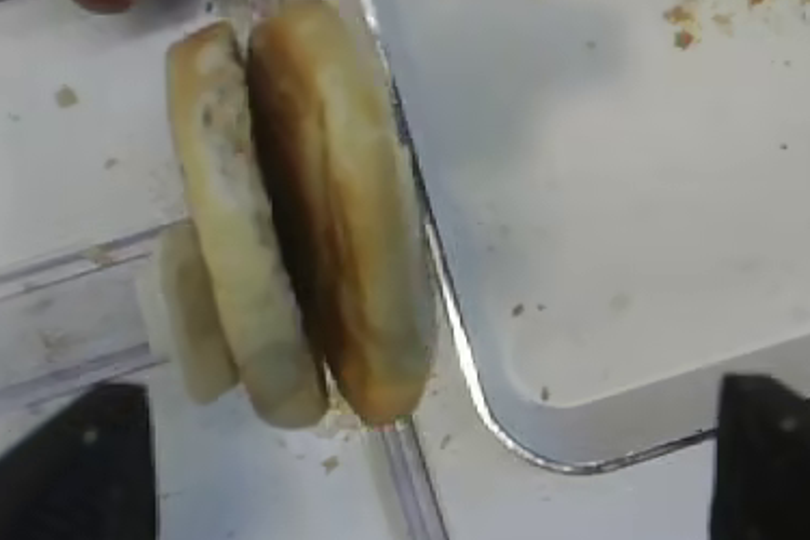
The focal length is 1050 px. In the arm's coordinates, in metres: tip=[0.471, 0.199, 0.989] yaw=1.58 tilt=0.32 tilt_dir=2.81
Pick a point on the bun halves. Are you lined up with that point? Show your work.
Bun halves: at (309, 238)
Where the gripper would land: (389, 336)
Offset right in the image ~ -0.014 m
Offset up in the image ~ 0.015 m
Image right, in the arm's axes = (cos(yaw), sin(yaw)) = (cos(1.58), sin(1.58)) = (-0.009, 1.000)
Image up, in the arm's axes = (-sin(yaw), cos(yaw)) = (-1.000, -0.009)
Move = offset right * image right + offset up * image up = -0.014 * (-0.009, 1.000) + 0.015 * (-1.000, -0.009) = (-0.015, -0.014) m
New position = tip + move = (0.471, 0.199) + (-0.015, -0.014) = (0.456, 0.185) m
Distance to move = sqrt((-0.015)**2 + (-0.014)**2) = 0.021 m
Lined up (within 0.02 m)? 0.021 >= 0.02, so no
